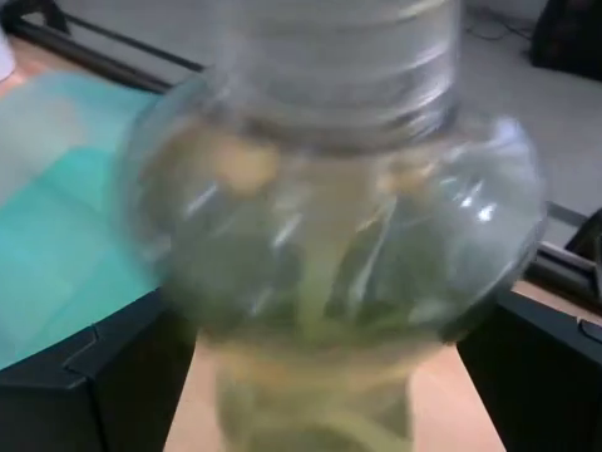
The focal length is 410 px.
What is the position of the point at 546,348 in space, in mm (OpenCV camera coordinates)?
(44, 22, 73)

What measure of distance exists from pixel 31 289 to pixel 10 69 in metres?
0.33

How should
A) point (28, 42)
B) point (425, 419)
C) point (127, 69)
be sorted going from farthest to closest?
point (28, 42) → point (127, 69) → point (425, 419)

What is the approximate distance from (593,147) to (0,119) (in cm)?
191.9

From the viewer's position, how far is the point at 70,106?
1.166ft

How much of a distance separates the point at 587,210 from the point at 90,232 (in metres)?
1.56

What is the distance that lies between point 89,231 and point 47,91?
0.16 meters

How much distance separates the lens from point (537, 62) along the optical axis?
6.701 ft

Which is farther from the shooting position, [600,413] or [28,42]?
[28,42]

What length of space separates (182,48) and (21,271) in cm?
231.9

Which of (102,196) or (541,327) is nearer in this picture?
(541,327)

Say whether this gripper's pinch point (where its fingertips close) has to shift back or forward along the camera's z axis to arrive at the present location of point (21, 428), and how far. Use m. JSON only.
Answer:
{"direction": "back", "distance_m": 0.066}

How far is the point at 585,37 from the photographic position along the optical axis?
6.175ft

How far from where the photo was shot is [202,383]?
228 mm

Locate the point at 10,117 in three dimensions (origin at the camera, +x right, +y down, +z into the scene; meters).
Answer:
(-0.260, -0.097, 0.356)

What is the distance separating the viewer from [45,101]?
359 millimetres

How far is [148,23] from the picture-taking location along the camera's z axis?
251.9 centimetres

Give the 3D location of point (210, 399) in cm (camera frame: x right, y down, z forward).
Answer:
(-5.0, 9.5, 22.2)

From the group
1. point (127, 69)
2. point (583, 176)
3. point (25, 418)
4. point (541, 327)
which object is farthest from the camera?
point (583, 176)

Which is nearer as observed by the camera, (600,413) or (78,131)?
(600,413)

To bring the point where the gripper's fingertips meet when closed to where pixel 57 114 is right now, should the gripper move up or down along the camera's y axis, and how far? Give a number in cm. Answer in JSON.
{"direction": "up", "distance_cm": 11.7}

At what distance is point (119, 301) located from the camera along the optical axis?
0.861ft

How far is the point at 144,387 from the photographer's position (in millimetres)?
73

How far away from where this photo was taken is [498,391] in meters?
0.09

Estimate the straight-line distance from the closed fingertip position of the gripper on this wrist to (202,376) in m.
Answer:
0.15

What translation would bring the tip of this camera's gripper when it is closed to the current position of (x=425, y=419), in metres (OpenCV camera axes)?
(0.055, 0.082, 0.101)

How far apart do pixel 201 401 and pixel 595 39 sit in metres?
2.37
